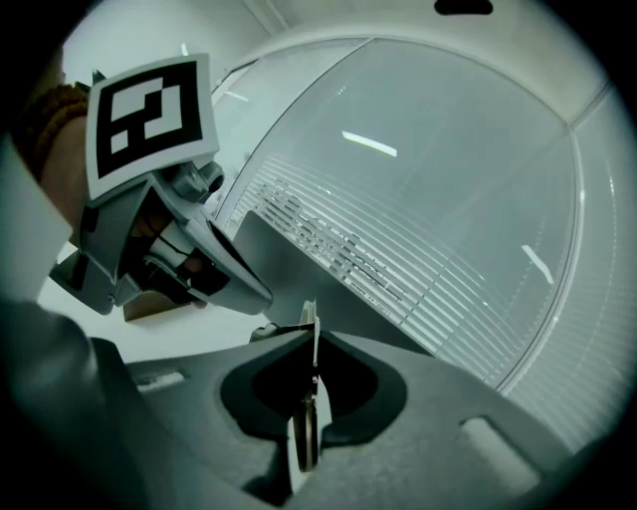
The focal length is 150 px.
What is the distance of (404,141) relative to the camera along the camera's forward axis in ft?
1.194

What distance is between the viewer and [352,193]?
413 mm

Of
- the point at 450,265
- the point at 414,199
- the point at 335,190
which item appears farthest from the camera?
the point at 335,190

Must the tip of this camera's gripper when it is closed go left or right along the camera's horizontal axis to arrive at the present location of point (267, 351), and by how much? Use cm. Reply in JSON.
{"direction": "left", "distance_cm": 2.1}

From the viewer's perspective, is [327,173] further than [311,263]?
Yes

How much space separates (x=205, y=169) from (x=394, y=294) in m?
0.415

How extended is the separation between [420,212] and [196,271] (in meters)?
0.449

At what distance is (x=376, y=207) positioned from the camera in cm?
38.7

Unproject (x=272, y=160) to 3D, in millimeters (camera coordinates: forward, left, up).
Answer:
(539, 197, 385)

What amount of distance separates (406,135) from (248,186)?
623mm

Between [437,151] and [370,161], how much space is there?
21.0cm

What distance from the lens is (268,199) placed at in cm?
52.8

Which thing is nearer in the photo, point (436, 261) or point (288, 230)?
point (436, 261)

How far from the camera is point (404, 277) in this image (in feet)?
1.152

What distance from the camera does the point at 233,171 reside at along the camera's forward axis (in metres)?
0.585

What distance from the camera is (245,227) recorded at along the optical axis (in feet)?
1.592

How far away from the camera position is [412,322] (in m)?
0.334

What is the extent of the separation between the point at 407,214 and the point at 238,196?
26.67 inches

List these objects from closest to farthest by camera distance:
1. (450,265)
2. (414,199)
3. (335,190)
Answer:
(450,265) < (414,199) < (335,190)

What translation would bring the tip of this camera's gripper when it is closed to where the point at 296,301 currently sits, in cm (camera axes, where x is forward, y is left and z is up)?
(29.2, 6.0, -7.1)

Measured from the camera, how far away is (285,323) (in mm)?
409

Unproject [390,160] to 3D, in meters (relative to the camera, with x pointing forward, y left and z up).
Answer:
(0.379, -0.206, 0.279)

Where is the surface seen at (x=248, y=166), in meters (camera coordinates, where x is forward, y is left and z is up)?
(0.575, 0.321, 0.394)

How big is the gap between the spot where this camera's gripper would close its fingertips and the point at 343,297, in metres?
0.259

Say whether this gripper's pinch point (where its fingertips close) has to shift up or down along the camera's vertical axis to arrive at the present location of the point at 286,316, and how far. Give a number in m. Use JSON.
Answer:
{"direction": "down", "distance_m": 0.120}

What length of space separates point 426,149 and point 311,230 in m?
0.433

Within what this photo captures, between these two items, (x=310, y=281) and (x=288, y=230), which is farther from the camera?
(x=288, y=230)
